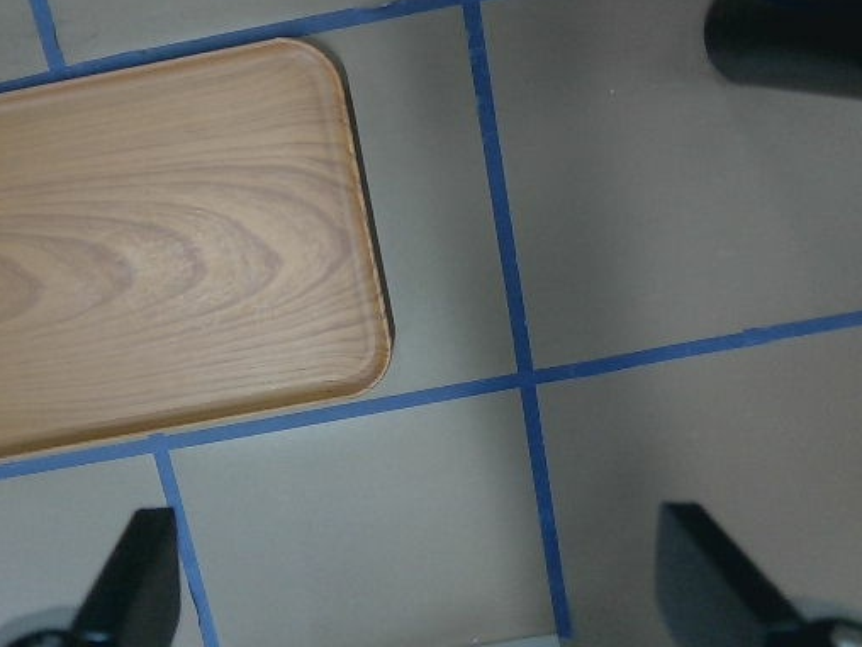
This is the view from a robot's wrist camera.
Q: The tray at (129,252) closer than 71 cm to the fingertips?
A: yes
